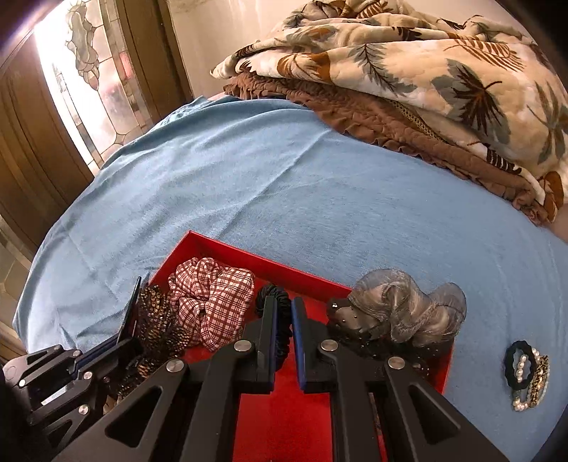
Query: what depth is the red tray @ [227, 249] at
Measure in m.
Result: 0.175 m.
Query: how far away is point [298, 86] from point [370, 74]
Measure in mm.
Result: 194 mm.
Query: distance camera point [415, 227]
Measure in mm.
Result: 212 mm.
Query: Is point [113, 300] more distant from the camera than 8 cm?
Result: Yes.
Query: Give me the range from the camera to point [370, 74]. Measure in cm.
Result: 23.5 cm.
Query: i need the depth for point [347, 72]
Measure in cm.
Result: 25.6 cm.
